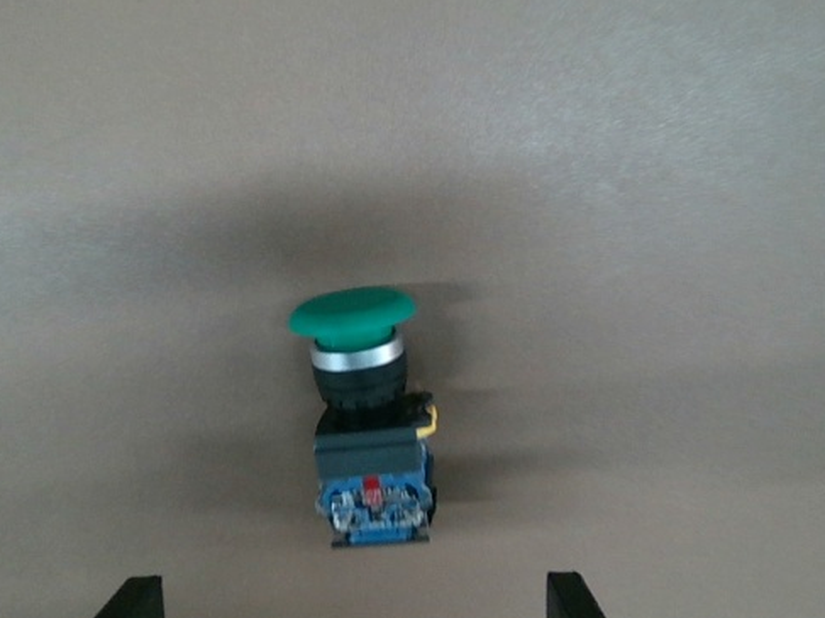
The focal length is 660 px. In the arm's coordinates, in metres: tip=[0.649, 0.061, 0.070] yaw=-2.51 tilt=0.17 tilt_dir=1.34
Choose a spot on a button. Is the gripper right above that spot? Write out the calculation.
Button: pixel (359, 432)
Spot straight below the gripper: (381, 505)
Offset right in the image ≈ -0.007 m
Offset up in the image ≈ 0.025 m
Image right, in the arm's axes = (cos(yaw), sin(yaw)) = (cos(-2.51), sin(-2.51)) = (-0.807, -0.590)
Image up, in the arm's axes = (-sin(yaw), cos(yaw)) = (0.590, -0.807)
Move = offset right × image right + offset up × image up = -0.007 × (-0.807, -0.590) + 0.025 × (0.590, -0.807) = (0.020, -0.016) m
Target = tip + move = (0.649, 0.061) + (0.020, -0.016) = (0.669, 0.045) m
Distance to move = √(0.020² + (-0.016)²) = 0.026 m
Lined up (within 0.02 m)? 0.026 ≥ 0.02, so no
